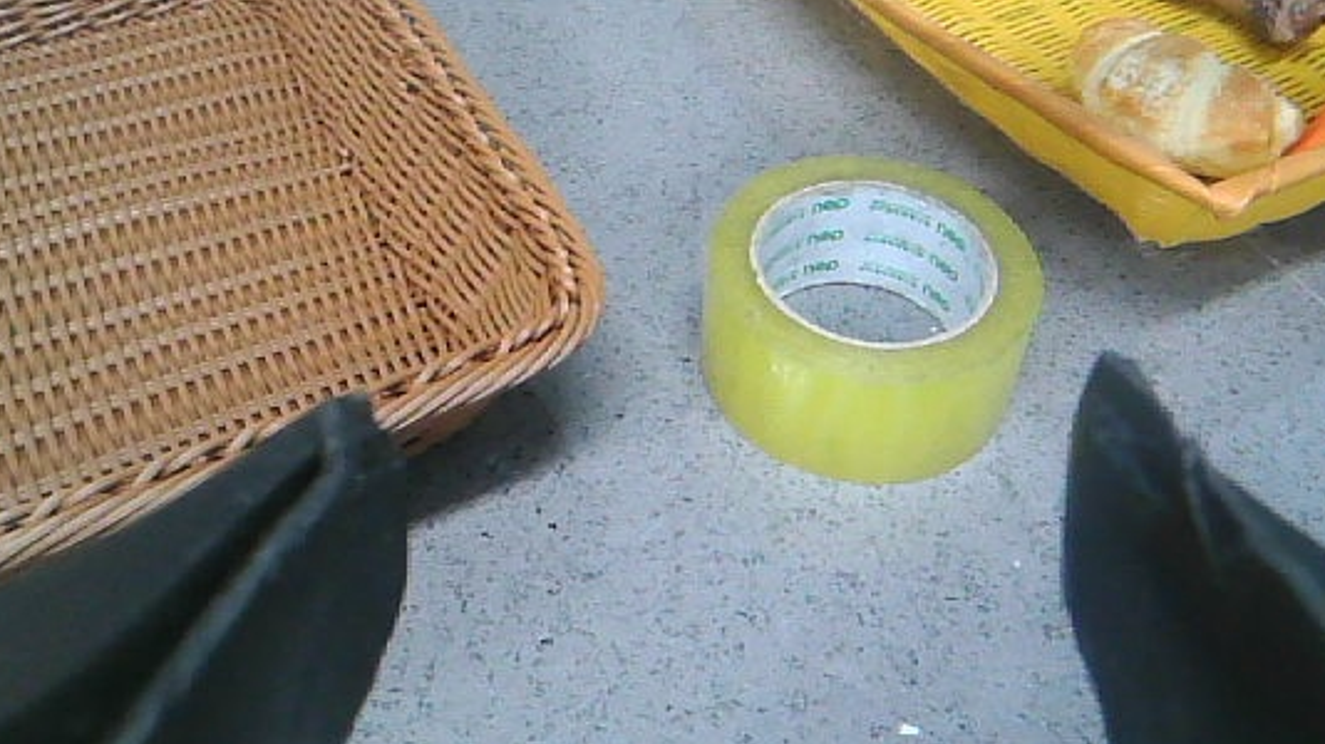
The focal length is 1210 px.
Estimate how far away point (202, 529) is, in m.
0.082
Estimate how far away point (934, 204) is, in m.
0.425
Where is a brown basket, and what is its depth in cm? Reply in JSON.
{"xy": [254, 202], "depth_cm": 44.8}
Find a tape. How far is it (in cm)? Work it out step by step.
Pixel: (854, 410)
Opposite edges: (708, 268), (1017, 368)
Apparent span = √((1017 − 708)² + (368 − 268)²) = 325 px
Real span ≈ 10.2 cm
Distance = focal length × real span ÷ apparent span = 1210 × 10.2 ÷ 325 = 38.0 cm
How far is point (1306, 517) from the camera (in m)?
0.392
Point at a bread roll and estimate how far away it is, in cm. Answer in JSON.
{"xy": [1207, 112], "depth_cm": 47.2}
